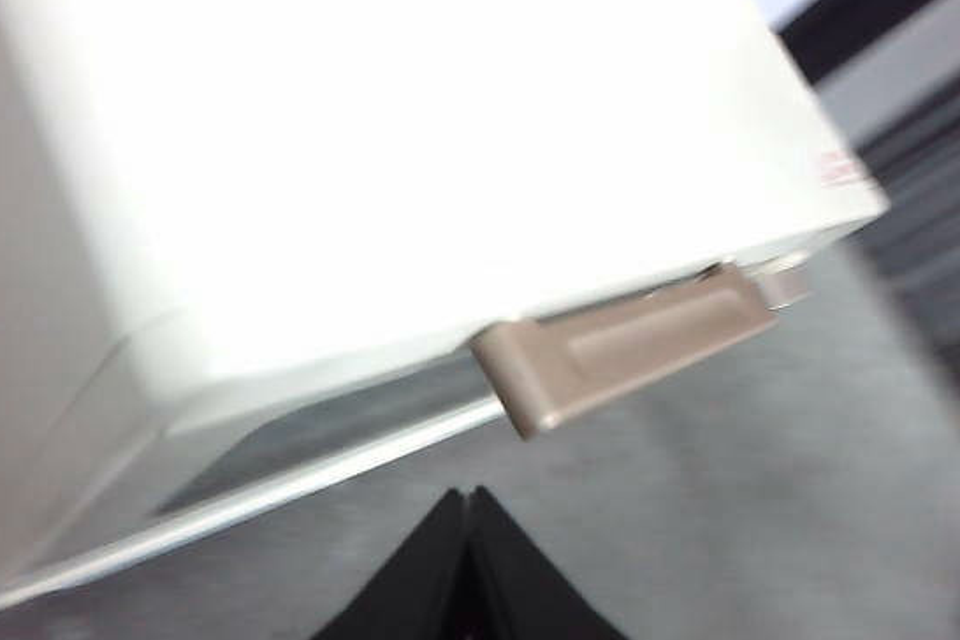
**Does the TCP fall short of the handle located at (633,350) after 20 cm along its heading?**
nope

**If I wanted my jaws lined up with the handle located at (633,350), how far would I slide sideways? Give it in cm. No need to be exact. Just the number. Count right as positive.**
4

